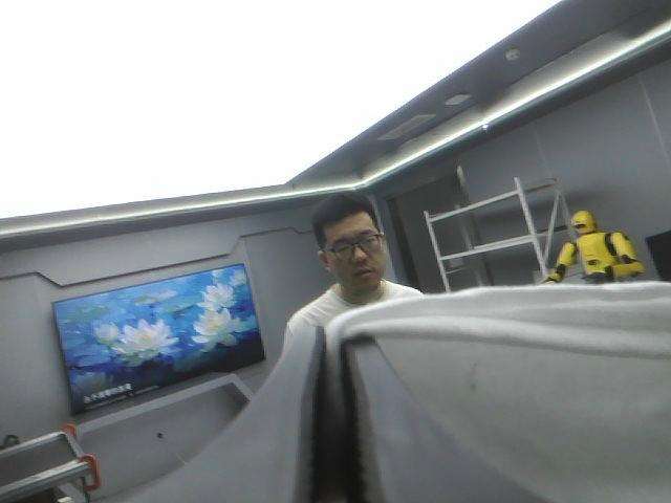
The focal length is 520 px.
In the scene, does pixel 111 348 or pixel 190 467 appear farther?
pixel 111 348

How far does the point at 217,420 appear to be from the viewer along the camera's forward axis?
11.160 ft

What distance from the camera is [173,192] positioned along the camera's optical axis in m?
3.745

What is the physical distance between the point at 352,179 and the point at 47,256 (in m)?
2.426

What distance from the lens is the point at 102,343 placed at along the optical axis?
332.0cm

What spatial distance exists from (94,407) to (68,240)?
1083mm

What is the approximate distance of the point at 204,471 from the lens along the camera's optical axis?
2.54 inches

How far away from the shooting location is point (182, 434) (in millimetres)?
3269

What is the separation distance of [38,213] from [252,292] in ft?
5.040

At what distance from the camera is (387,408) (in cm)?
8.2

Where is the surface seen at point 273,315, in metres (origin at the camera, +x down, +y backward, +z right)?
(0.696, -3.992, -0.447)

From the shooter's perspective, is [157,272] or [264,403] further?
[157,272]

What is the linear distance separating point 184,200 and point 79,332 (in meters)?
1.138

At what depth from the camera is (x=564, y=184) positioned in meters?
3.424

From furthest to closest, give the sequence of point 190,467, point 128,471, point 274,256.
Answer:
point 274,256
point 128,471
point 190,467

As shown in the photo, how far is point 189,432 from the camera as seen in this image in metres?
3.291

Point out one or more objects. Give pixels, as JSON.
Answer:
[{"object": "T-shirt", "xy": [524, 347]}]

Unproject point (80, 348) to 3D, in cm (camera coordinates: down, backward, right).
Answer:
(76.4, -325.3, -155.9)
